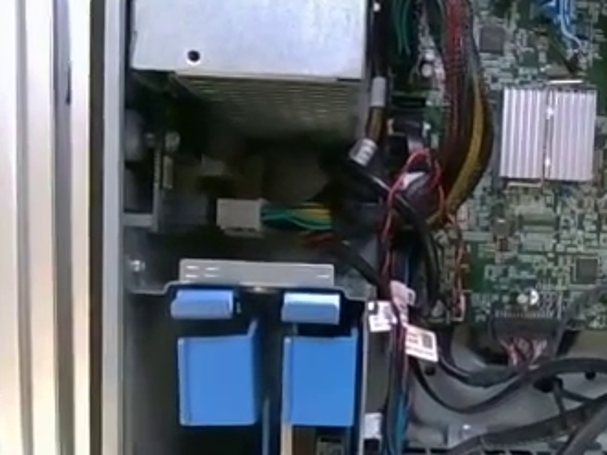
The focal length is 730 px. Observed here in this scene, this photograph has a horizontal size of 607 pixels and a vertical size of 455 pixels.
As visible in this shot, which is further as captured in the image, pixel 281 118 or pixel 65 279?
pixel 65 279

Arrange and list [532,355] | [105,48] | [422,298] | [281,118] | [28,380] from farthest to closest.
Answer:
1. [28,380]
2. [532,355]
3. [422,298]
4. [281,118]
5. [105,48]

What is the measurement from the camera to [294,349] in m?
0.210

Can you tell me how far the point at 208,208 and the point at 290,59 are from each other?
57 mm

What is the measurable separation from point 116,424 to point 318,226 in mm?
116

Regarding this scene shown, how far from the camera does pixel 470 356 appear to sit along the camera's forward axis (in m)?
0.347

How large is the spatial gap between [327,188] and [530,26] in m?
0.122

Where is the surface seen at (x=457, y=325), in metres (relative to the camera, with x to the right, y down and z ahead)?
(0.075, 0.048, 0.345)

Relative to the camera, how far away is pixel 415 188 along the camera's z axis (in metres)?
0.287

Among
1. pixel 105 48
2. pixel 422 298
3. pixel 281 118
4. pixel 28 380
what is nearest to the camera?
pixel 105 48

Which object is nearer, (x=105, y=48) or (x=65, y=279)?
(x=105, y=48)

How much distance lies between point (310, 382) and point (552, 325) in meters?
0.171

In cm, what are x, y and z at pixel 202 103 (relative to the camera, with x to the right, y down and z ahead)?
(-3.2, -4.0, 24.8)

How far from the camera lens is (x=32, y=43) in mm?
378

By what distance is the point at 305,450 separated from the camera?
0.215 metres

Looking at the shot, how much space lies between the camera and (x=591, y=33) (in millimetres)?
338

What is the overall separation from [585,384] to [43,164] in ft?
0.956

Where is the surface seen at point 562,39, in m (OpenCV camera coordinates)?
(0.121, -0.088, 0.339)

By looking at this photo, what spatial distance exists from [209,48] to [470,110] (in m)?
0.113

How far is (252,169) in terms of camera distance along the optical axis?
32.8 centimetres

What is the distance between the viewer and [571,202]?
33.9 cm

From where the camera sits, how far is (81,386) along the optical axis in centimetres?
37.3

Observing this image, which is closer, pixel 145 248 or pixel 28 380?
pixel 145 248
